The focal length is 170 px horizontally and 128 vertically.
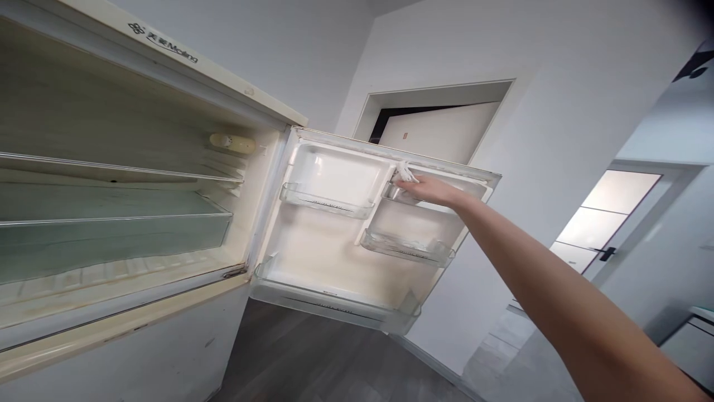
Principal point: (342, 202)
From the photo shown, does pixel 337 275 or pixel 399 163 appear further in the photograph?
pixel 337 275

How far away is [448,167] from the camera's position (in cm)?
39.2

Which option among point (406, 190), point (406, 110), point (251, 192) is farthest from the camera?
point (406, 110)

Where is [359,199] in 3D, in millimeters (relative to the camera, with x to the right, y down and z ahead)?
(41, -9, 428)

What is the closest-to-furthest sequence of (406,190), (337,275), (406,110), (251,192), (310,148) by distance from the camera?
(406,190), (310,148), (337,275), (251,192), (406,110)

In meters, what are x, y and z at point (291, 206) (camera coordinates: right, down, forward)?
(-0.135, 0.017, 0.458)

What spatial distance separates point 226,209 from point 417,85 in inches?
56.31

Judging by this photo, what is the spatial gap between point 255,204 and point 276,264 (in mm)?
238

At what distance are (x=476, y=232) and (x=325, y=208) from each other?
0.822ft

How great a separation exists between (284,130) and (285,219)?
30.4 centimetres

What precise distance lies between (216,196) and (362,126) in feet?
3.91

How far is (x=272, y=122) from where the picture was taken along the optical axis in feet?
1.34

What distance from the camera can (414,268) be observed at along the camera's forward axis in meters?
0.48

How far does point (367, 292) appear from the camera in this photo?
1.574ft

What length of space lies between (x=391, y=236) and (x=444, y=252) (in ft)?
0.40

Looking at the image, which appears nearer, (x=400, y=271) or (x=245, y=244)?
(x=400, y=271)

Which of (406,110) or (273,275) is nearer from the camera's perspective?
(273,275)

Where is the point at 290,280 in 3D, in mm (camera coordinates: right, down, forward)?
(-152, 299, 497)

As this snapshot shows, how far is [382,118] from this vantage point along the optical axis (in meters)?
1.47

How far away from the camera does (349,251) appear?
0.46 m

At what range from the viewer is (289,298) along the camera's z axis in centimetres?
41.0

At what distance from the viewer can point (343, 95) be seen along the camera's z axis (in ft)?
4.36

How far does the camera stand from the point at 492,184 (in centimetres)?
39.1
